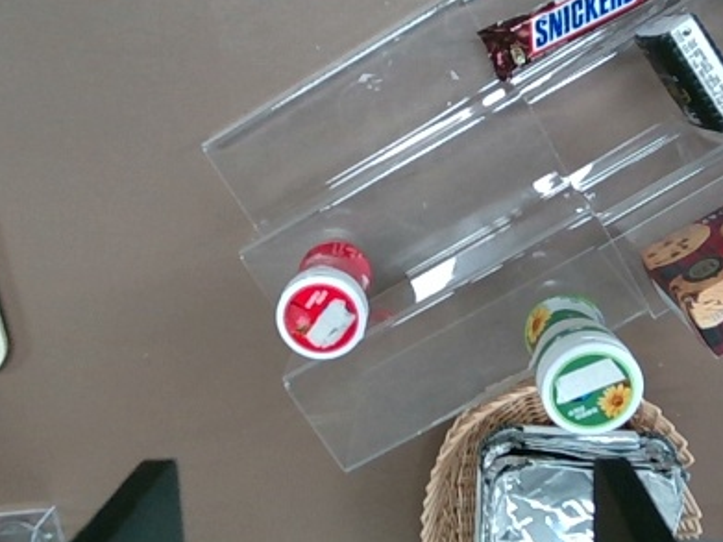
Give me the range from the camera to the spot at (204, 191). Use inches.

23.4

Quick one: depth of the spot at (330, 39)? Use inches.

21.7

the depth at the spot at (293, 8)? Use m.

0.547

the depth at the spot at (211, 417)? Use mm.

656

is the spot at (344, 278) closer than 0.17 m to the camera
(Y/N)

N

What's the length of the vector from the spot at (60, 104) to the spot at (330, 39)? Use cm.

21.2

